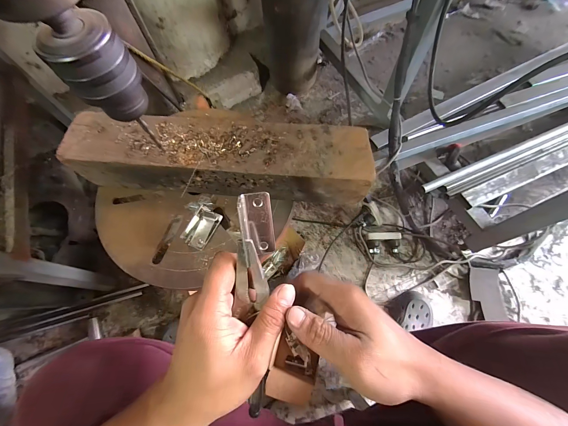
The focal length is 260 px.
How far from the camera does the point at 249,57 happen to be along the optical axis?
1090mm

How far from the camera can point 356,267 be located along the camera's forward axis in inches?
35.12

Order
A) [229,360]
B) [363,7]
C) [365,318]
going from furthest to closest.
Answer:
[363,7], [365,318], [229,360]

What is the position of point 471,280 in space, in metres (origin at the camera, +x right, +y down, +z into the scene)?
(0.602, 0.215, 0.821)

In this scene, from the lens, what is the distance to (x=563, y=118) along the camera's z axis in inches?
38.36

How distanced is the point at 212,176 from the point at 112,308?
2.608ft

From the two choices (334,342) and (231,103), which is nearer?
(334,342)

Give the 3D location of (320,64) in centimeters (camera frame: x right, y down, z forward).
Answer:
(17.7, -71.5, 122.8)

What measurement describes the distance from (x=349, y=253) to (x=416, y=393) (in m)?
0.718

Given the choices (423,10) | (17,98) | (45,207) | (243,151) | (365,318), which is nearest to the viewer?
(365,318)

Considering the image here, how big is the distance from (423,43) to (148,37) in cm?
67.1

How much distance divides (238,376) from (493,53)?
66.36 inches

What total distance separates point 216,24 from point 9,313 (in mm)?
1248

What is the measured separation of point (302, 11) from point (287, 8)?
0.173 ft

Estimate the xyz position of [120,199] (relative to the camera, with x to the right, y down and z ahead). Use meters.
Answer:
(-0.261, -0.021, 0.409)

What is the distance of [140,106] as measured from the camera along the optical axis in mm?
238

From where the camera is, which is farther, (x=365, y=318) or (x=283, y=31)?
(x=283, y=31)

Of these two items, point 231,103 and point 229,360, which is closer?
point 229,360

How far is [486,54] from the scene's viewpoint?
1209mm

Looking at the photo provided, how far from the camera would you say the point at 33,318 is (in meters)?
0.861

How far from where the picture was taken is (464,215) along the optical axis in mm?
792

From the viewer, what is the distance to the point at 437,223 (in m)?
0.927

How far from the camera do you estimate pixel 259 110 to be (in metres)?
1.137
